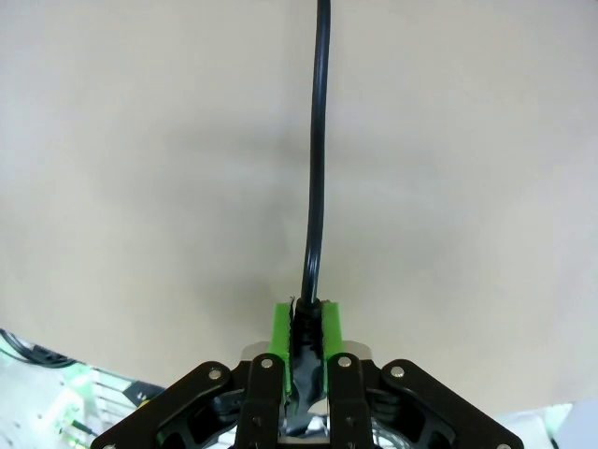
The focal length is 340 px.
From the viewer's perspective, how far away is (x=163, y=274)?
0.23 metres

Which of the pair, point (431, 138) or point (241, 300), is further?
point (241, 300)

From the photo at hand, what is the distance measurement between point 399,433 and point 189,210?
179 millimetres

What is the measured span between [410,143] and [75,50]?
252 millimetres

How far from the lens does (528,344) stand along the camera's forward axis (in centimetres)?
23.5

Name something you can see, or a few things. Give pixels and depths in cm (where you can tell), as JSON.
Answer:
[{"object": "table", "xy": [139, 141], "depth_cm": 20.5}, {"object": "cable", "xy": [320, 141]}]

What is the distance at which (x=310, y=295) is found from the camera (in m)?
0.14

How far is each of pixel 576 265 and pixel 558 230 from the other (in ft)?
0.14

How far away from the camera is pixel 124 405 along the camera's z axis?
0.43 m

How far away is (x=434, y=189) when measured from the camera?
0.21m

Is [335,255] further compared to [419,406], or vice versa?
[335,255]

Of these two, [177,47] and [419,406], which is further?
[177,47]

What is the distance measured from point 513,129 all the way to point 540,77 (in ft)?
0.17

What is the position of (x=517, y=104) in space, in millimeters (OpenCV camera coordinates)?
(154, -91, 192)

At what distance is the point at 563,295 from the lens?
224mm

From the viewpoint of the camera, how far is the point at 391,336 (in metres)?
0.23

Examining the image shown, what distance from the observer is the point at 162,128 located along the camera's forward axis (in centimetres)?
20.3

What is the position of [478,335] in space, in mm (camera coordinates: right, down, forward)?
(141, 80, 233)
